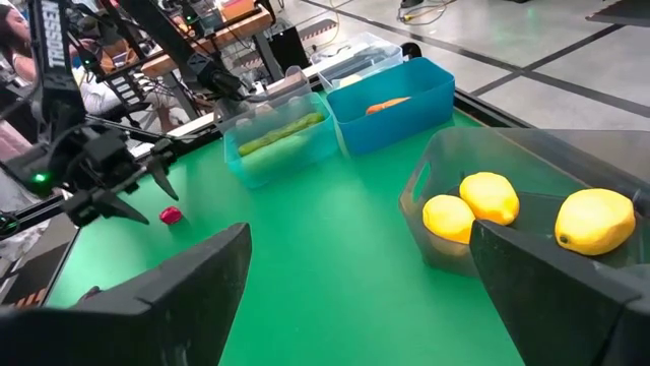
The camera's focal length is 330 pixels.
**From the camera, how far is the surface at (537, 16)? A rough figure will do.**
About 2.73m.

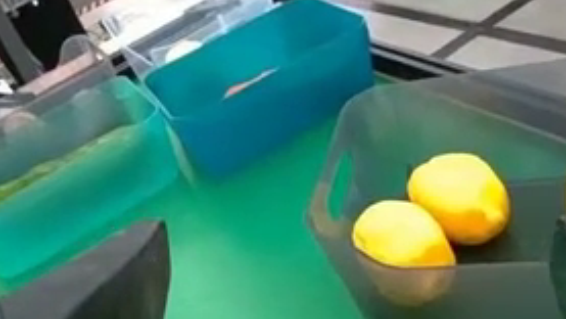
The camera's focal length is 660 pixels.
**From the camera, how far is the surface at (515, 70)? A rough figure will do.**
About 0.42m.

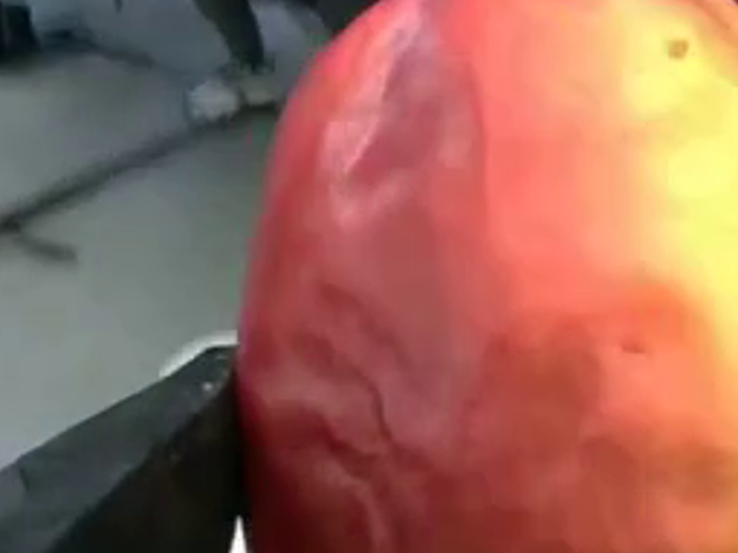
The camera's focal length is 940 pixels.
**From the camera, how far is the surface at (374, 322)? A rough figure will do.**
About 0.09m.

